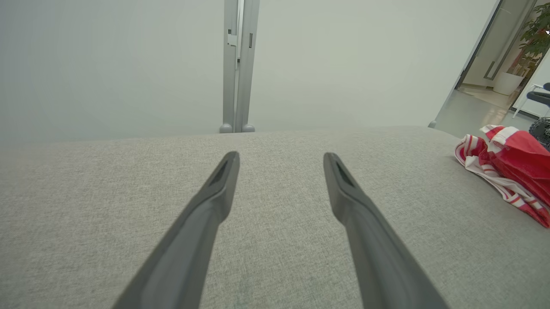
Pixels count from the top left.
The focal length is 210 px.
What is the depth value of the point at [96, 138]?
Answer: Depth: 21.5 in.
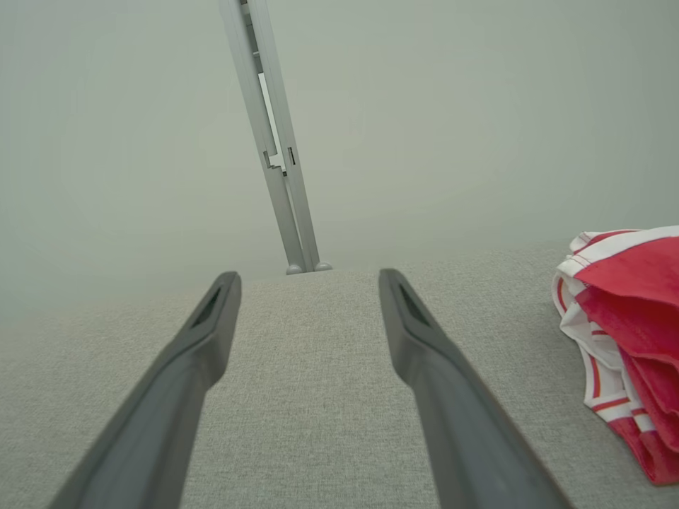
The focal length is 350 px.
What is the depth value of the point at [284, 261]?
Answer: Depth: 31.8 in.
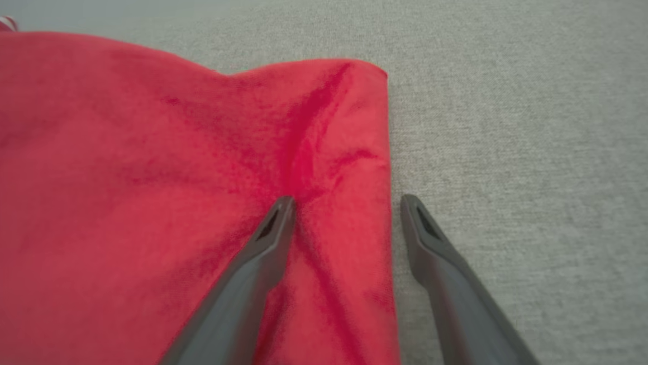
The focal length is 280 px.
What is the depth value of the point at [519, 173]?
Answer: Depth: 4.1 in.
